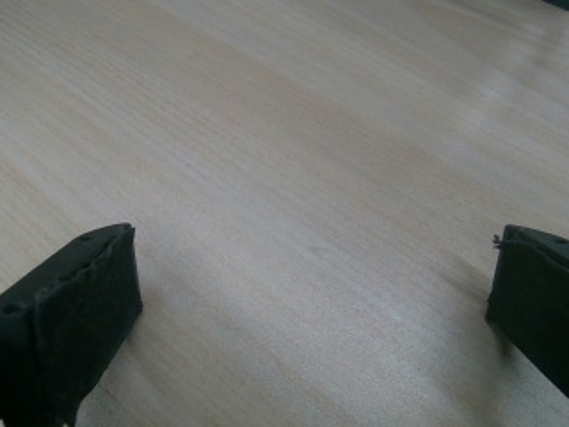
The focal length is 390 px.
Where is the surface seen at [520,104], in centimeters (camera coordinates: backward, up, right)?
(-13.2, 3.7, 8.0)

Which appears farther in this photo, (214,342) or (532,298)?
(214,342)

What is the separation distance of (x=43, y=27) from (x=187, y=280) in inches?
4.76

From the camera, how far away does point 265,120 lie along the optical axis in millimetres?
127

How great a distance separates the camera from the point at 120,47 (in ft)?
0.465

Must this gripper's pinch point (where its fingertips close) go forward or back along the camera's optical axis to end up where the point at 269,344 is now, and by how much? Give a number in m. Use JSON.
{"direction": "back", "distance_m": 0.019}

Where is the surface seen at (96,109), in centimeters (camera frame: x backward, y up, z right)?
(-12.8, 3.5, -6.3)

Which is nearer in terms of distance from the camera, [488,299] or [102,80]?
[488,299]

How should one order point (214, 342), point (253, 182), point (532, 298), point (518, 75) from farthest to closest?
1. point (518, 75)
2. point (253, 182)
3. point (214, 342)
4. point (532, 298)

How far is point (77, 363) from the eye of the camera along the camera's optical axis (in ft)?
0.206

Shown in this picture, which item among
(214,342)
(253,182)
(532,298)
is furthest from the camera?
(253,182)

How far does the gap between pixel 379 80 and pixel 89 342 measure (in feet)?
0.389

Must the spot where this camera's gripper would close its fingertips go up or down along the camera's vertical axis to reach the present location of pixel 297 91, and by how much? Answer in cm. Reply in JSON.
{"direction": "up", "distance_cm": 4.8}

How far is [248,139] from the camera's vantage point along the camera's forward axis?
0.123 meters

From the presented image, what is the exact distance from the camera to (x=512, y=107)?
0.430ft

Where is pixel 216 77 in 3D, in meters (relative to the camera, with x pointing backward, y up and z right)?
(-0.135, 0.048, -0.024)

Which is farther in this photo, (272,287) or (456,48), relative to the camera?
(456,48)

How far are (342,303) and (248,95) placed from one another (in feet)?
0.250

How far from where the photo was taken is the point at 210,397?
0.088m

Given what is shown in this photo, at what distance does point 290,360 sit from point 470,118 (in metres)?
0.097

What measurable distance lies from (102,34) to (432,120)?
125 mm

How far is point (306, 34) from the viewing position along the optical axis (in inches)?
5.76

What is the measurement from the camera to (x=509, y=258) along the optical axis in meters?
0.078

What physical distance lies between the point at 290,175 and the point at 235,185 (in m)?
0.017

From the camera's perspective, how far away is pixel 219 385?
0.089 metres

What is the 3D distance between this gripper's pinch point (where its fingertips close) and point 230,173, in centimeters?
3.0

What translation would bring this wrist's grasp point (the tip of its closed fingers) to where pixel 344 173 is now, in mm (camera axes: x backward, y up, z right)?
(-5, 19, 11)
